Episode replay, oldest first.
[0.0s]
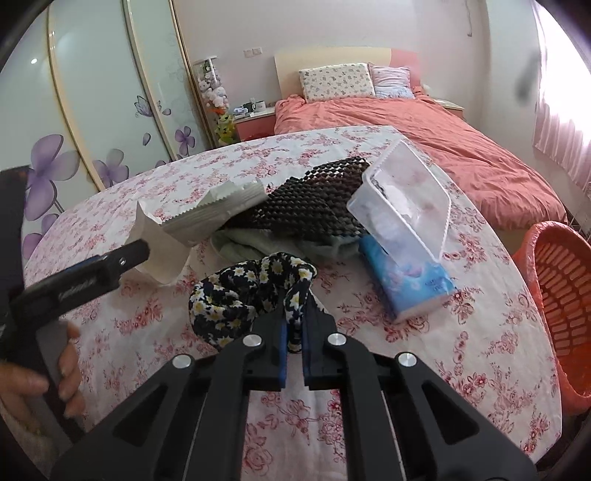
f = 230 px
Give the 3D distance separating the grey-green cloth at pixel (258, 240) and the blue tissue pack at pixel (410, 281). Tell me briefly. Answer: Around 11.8 centimetres.
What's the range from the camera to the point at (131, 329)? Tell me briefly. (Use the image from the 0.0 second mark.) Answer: It's about 16.1 centimetres away.
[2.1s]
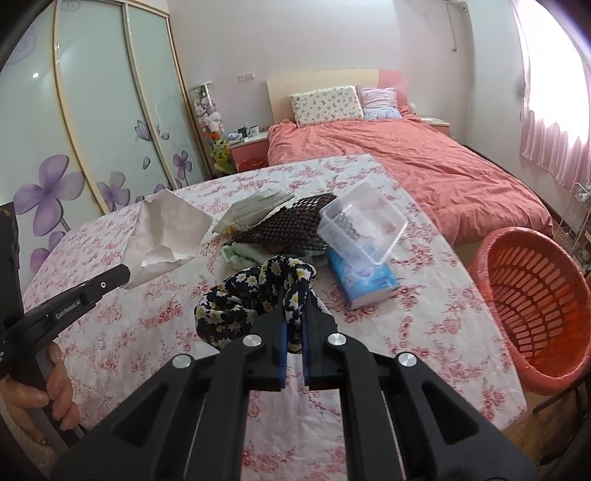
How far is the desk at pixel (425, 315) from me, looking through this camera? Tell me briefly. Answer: About 18.5 centimetres from the camera.
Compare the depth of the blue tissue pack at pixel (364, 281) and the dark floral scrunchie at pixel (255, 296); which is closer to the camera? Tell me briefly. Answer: The dark floral scrunchie.
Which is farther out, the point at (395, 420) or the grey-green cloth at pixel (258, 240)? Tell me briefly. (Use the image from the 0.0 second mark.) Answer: I'd go with the grey-green cloth at pixel (258, 240).
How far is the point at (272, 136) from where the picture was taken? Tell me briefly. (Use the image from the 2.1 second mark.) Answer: Depth: 189.5 centimetres.
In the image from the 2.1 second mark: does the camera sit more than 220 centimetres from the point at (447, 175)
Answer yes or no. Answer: no
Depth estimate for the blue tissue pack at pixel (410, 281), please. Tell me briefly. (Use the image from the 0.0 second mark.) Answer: Close to 13.8 centimetres.
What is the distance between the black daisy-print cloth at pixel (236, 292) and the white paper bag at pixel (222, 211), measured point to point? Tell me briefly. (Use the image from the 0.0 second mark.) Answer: About 6.1 centimetres.
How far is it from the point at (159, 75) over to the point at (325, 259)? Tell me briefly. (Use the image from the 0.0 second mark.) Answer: About 205.9 centimetres apart.
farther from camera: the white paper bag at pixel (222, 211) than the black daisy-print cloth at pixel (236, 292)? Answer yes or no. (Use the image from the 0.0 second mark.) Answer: yes
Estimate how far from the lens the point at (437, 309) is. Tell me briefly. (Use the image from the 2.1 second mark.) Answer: Around 18.5 centimetres.
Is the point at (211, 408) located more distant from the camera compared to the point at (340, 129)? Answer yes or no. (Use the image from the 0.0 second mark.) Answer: no
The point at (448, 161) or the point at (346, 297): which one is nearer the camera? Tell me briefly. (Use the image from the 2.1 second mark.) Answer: That's the point at (346, 297).
